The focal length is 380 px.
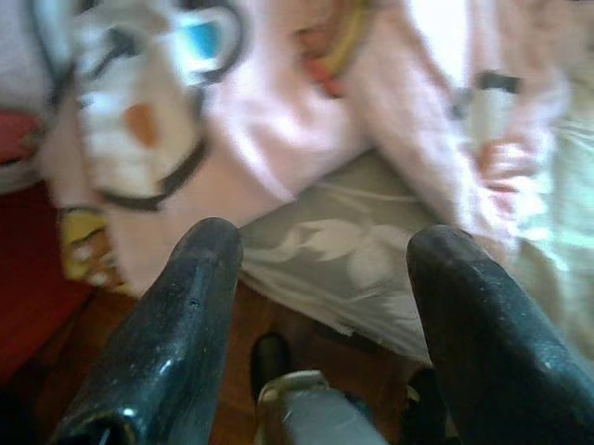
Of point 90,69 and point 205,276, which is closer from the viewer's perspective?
point 205,276

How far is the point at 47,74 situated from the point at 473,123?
263 mm

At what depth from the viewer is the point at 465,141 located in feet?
0.78

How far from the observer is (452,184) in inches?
9.21

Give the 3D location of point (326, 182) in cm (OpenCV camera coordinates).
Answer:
(2.1, -2.9, 26.4)

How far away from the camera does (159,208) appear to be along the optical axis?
239 millimetres

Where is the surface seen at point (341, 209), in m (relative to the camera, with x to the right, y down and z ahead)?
(0.032, -0.009, 0.270)

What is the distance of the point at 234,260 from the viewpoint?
92mm

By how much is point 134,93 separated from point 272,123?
0.09 metres

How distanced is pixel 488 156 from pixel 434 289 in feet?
0.64

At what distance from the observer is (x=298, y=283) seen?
32.3 centimetres

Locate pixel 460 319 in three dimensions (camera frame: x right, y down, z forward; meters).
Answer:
(0.032, 0.019, 0.074)

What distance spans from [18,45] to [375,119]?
206mm

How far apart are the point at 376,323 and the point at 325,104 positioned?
195 millimetres

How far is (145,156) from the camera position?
9.07 inches

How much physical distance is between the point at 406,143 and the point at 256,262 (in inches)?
6.39

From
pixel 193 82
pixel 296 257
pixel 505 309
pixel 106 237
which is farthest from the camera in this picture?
pixel 296 257

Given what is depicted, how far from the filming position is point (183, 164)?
0.23 m

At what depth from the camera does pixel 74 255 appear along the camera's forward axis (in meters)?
0.27

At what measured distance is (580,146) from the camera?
0.29 metres

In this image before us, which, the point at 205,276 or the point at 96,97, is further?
the point at 96,97

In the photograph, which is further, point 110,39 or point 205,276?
point 110,39

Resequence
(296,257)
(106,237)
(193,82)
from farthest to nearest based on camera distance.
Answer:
1. (296,257)
2. (106,237)
3. (193,82)
